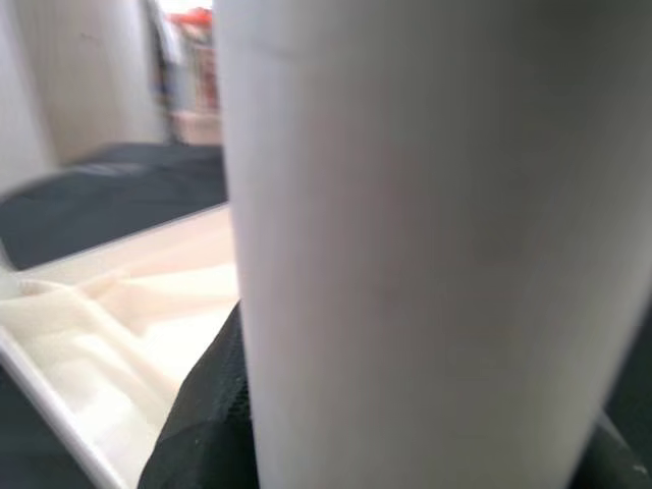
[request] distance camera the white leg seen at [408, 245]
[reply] 4.8 cm
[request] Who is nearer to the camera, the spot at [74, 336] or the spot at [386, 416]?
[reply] the spot at [386, 416]
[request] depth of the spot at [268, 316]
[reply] 6.0 cm
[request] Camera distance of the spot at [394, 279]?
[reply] 4.9 cm
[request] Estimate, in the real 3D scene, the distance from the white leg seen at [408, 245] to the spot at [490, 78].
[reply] 1.9 cm
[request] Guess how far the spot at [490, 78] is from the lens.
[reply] 4.2 cm
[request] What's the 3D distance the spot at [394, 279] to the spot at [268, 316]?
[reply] 2.1 cm
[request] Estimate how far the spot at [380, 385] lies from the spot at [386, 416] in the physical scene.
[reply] 0.5 cm
